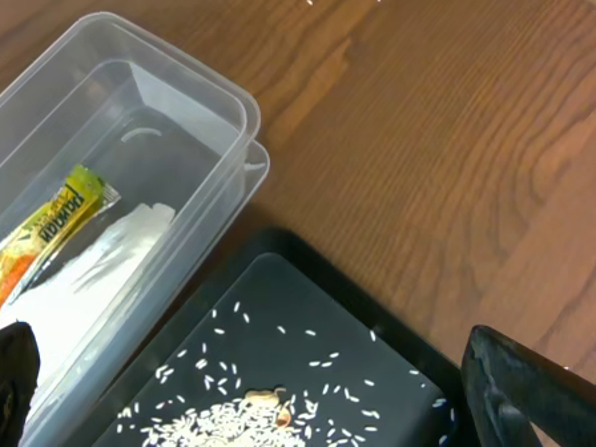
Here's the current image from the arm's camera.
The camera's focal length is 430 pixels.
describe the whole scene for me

A wood-grain table holds a clear plastic container and a black tray. The container has a yellow and green packet and some white wrapping in it, and the tray has white rice-like grains scattered and piled on it with a few brownish bits. Dark gripper fingers show at the left and right edges.

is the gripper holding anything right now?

No, nothing visible between the fingers

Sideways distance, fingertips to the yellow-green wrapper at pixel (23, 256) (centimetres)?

left: 15.1 centimetres

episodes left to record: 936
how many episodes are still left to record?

936 episodes

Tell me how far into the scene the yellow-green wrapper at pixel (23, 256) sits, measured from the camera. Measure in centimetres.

29.1 centimetres

